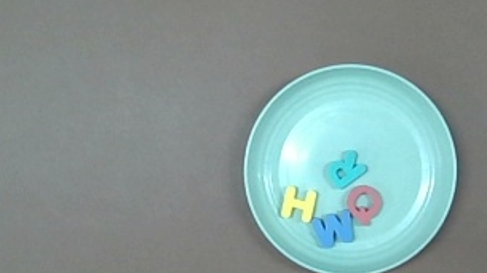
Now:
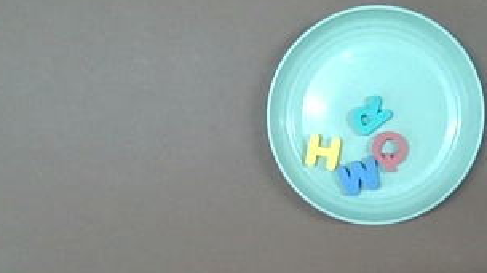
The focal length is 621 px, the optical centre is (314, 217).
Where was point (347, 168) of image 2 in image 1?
[322, 220]
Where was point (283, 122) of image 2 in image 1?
[260, 174]
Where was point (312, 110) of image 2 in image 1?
[289, 163]
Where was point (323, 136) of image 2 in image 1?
[299, 188]
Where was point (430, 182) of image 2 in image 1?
[403, 236]
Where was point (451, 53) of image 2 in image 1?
[424, 112]
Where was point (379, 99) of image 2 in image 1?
[354, 154]
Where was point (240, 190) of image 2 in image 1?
[216, 239]
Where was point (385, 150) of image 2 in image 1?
[360, 204]
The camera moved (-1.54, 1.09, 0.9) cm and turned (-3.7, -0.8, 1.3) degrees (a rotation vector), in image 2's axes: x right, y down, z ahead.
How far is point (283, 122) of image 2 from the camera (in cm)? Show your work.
Match in image 1: (260, 174)
Lens distortion: small
Corrected for the turn = (260, 174) rotated by (3.7, 0.8, -1.3) degrees = (267, 135)
Shift in x = 267 − 283 = -16 px
Pixels from centre = 267 − 314 = -47 px
Depth = (focal length × move right − pixels from centre × move ahead) / shift = (621 × (-1.54) − (-47) × 0.9) / (-16) = (-956.34 − (-42.3)) / (-16) = -914.04 / (-16) = 57.1 cm
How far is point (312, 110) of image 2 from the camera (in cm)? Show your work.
Match in image 1: (289, 163)
Lens distortion: small
Corrected for the turn = (289, 163) rotated by (3.7, 0.8, -1.3) degrees = (296, 123)
Shift in x = 296 − 312 = -16 px
Pixels from centre = 296 − 314 = -18 px
Depth = (focal length × move right − pixels from centre × move ahead) / shift = (621 × (-1.54) − (-18) × 0.9) / (-16) = (-956.34 − (-16.2)) / (-16) = -940.14 / (-16) = 58.8 cm
